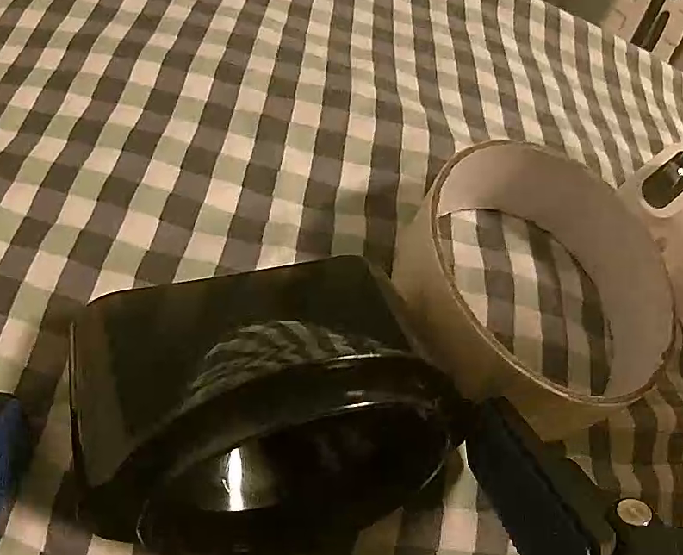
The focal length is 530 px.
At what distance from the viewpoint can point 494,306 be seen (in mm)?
143

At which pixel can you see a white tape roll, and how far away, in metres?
(544, 279), 0.154 metres

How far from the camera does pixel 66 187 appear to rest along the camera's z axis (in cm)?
12.9

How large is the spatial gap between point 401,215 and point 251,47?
0.084 metres

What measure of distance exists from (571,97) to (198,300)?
0.204m

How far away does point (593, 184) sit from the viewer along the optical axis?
0.147m

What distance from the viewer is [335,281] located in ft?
0.341

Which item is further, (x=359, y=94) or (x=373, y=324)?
(x=359, y=94)

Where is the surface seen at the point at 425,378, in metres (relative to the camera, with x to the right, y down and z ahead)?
(0.014, 0.016, 0.085)

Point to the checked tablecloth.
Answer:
(10,90)

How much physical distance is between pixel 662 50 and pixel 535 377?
5.233 feet

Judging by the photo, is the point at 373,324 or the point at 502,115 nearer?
the point at 373,324

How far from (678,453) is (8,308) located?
0.196 metres

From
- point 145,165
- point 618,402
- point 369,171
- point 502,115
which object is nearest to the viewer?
point 618,402

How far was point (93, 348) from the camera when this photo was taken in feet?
0.284

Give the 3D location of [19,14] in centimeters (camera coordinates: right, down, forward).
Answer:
(-12.0, -10.1, 15.7)

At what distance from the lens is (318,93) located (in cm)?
17.3

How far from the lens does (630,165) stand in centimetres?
20.9

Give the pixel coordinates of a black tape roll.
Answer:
[294, 460]

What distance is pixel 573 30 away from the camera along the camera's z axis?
9.75 inches
